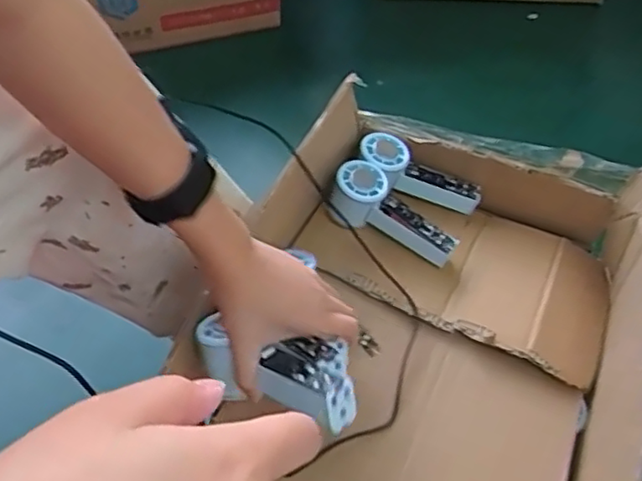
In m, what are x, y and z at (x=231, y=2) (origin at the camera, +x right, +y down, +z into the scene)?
(-0.164, -0.439, 1.161)

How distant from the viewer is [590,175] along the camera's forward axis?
0.671m

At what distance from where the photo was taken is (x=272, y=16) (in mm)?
1208

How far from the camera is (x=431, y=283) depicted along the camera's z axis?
0.689 meters

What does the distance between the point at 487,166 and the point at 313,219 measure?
20.9 cm

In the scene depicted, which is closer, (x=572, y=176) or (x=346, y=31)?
(x=572, y=176)

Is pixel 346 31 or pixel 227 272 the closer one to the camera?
pixel 227 272

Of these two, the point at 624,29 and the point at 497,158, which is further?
the point at 624,29

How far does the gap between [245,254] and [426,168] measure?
36.1cm

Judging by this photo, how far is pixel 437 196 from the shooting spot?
0.742m

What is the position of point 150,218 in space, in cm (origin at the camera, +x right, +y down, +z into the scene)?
(-11.4, -1.5, 42.1)

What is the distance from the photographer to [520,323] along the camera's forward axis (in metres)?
0.641

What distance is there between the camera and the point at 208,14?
3.829 ft

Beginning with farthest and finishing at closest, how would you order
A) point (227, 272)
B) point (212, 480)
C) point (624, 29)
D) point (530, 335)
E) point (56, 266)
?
point (624, 29) > point (530, 335) > point (56, 266) > point (227, 272) > point (212, 480)

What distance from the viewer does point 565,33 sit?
1339 millimetres

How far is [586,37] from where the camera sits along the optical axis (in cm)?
132.2

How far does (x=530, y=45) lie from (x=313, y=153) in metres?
0.849

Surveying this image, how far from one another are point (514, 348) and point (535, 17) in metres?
0.966

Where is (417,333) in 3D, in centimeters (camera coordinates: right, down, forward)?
(10.2, 9.7, 66.2)

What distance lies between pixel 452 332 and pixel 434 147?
217 mm

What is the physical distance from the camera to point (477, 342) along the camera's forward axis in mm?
647

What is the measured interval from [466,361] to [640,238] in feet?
0.695

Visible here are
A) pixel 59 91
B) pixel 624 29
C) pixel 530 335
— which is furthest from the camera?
pixel 624 29
